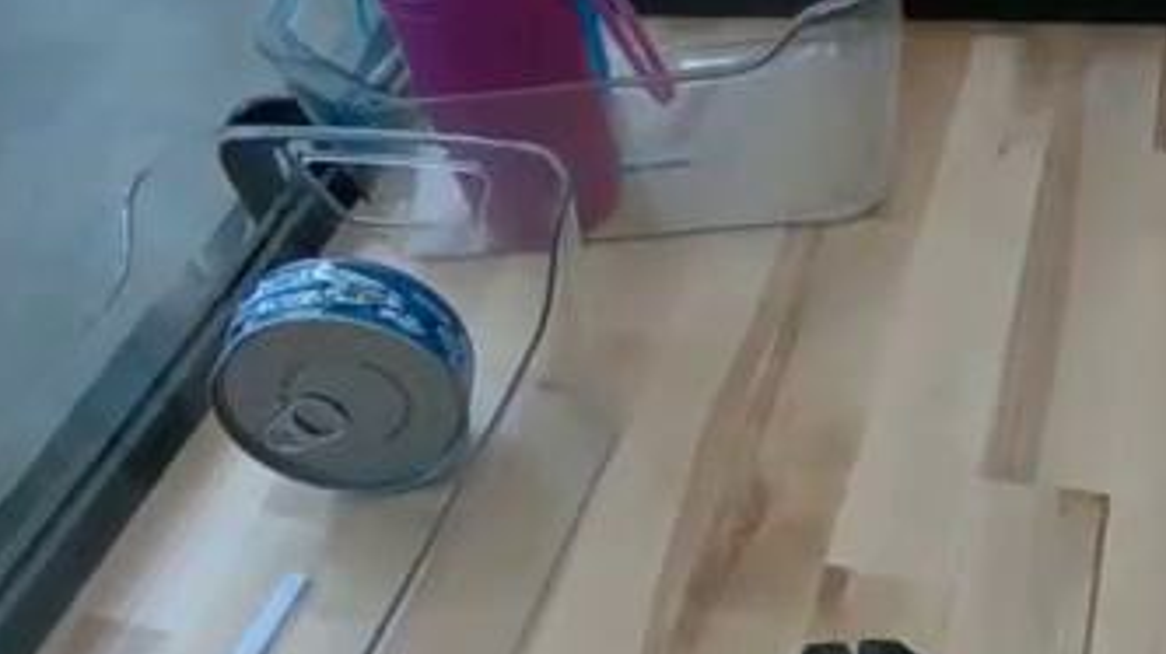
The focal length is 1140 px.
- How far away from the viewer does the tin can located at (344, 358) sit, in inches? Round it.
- 15 in, roughly.
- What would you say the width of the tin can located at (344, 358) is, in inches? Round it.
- That'd be about 3 in.
